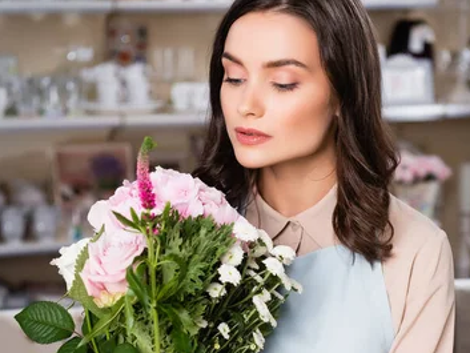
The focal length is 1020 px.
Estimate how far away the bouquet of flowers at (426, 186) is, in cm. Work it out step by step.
Edges: (435, 154), (415, 209)
Physical span: about 22.8 cm
Apparent span = sqrt((435 - 415)^2 + (209 - 154)^2) = 59 px
Depth = focal length * physical span / apparent span = 1020 * 22.8 / 59 = 394.2 cm
